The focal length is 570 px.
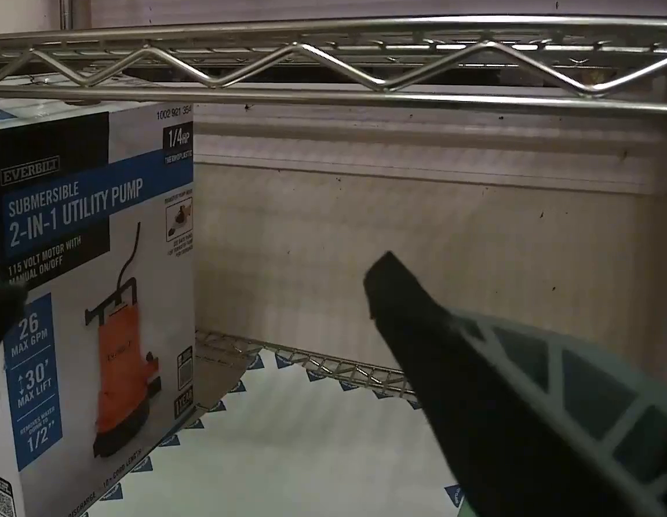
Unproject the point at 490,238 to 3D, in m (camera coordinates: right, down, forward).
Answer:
(0.191, -0.023, 0.726)

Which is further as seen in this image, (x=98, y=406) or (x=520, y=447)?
(x=98, y=406)

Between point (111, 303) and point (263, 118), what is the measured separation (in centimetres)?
39.6

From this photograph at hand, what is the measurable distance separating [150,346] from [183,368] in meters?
0.074

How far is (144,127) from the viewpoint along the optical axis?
429mm

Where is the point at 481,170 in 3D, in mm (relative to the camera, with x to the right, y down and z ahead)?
(179, -102, 701)

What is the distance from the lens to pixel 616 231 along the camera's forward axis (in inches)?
27.05

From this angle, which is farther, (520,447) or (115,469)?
(115,469)

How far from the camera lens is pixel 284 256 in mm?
803

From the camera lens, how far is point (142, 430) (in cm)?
50.8

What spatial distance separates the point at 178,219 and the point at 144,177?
7.5 cm

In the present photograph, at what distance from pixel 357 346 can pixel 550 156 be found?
34.8 cm

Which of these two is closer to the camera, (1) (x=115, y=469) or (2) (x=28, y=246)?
(2) (x=28, y=246)

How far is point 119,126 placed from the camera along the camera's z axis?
1.298ft

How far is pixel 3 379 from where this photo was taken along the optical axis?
336 millimetres

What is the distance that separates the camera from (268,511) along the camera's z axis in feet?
1.426

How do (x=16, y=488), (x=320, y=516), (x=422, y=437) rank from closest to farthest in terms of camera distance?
(x=16, y=488)
(x=320, y=516)
(x=422, y=437)

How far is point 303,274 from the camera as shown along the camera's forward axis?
0.805 metres

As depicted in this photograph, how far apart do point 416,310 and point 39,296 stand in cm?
32.4

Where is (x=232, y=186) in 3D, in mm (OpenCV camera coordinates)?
(-136, -97, 788)

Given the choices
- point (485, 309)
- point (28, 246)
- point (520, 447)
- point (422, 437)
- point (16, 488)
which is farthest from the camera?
point (485, 309)

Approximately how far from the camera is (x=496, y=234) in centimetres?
72.3
